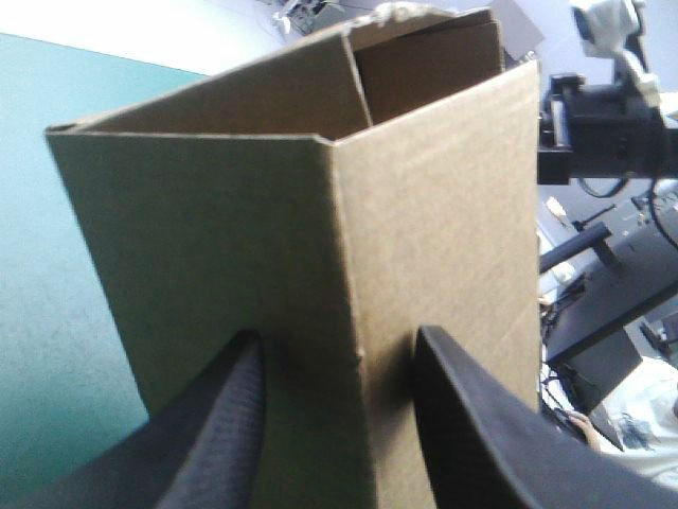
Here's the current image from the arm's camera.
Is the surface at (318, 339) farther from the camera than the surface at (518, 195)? Nope
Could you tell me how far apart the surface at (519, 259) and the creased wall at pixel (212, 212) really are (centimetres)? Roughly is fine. 11 centimetres
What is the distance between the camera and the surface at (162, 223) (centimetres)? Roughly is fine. 13 centimetres
